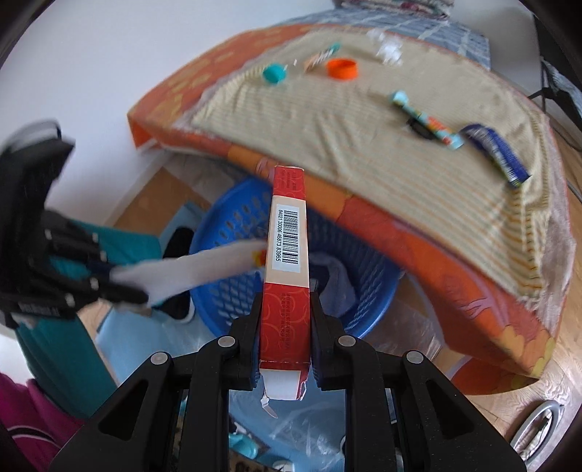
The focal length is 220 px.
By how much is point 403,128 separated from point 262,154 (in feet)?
0.531

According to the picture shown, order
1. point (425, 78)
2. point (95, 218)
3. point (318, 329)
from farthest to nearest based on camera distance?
point (95, 218) → point (425, 78) → point (318, 329)

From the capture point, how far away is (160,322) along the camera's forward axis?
51.8 centimetres

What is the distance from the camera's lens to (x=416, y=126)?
0.613 ft

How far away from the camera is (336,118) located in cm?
22.6

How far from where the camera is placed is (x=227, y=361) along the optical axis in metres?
0.070

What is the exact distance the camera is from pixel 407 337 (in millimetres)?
378

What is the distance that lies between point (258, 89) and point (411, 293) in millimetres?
489

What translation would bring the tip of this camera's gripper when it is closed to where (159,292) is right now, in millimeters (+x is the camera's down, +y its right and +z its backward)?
(5, -105, -29)

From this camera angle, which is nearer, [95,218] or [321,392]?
[321,392]

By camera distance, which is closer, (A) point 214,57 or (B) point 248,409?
(B) point 248,409

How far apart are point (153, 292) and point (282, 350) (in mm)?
129

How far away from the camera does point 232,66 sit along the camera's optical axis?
409 millimetres

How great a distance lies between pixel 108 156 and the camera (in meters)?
0.616

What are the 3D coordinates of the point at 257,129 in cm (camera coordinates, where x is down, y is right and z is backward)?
(-13.9, -3.6, -25.2)

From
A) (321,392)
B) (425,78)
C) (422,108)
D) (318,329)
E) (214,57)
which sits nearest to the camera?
(318,329)

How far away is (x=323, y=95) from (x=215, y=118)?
0.527 ft

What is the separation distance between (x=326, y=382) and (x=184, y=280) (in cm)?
14.2

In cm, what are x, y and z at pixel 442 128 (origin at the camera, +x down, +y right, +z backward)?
(-12.3, 17.1, -17.7)

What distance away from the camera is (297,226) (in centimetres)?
12.3

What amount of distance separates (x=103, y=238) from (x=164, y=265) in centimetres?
34.1

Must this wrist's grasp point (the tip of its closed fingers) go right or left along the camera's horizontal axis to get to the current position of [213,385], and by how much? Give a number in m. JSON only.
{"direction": "left", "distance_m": 0.023}

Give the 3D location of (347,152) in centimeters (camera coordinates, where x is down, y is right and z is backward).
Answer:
(-8.9, 6.1, -20.5)

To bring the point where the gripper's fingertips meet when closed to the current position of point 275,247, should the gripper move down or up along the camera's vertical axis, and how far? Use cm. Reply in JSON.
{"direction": "up", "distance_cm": 3.3}

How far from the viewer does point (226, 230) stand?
0.320 metres

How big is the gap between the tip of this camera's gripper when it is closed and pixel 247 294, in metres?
0.281

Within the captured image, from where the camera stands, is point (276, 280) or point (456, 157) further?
point (456, 157)
